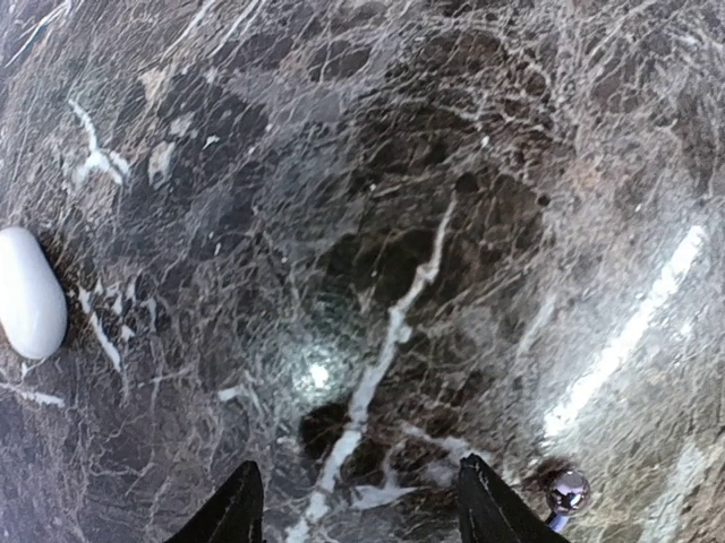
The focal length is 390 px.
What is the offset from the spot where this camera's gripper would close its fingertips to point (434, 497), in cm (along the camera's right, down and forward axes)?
(2.1, 1.1, 0.6)

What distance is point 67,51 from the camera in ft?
0.47

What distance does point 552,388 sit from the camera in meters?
0.09

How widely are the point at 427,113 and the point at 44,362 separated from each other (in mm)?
197

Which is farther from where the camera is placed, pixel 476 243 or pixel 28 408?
pixel 28 408

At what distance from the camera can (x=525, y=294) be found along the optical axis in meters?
0.09

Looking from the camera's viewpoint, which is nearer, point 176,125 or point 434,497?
point 434,497

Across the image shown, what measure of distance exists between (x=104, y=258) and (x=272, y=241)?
0.248ft

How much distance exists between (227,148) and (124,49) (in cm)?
8.5

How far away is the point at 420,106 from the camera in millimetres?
98

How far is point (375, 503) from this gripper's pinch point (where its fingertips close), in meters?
0.02

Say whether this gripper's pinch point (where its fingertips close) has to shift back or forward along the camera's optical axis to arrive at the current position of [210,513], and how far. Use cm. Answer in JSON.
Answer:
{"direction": "back", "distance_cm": 2.7}

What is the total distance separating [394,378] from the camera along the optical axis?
0.10 m

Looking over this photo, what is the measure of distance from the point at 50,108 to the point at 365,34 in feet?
0.54

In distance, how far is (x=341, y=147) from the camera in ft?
0.34

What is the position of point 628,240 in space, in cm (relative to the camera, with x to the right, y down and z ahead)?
(7.3, -0.9, 8.5)

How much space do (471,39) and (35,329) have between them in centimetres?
19.0

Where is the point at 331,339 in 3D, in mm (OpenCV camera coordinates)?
(-6, 18, 106)

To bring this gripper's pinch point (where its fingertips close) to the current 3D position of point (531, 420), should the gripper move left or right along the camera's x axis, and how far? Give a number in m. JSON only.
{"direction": "right", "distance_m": 0.046}

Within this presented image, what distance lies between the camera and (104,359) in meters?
0.13

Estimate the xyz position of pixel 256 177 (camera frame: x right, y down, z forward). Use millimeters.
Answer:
(-29, -29, 111)

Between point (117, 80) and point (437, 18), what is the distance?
129 millimetres

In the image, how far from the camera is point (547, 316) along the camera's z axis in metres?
0.09

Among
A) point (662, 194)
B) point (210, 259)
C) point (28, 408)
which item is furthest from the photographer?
point (28, 408)

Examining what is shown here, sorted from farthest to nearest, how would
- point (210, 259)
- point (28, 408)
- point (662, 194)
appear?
point (28, 408), point (210, 259), point (662, 194)

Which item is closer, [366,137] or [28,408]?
[366,137]

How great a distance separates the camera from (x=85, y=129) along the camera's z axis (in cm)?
13.4
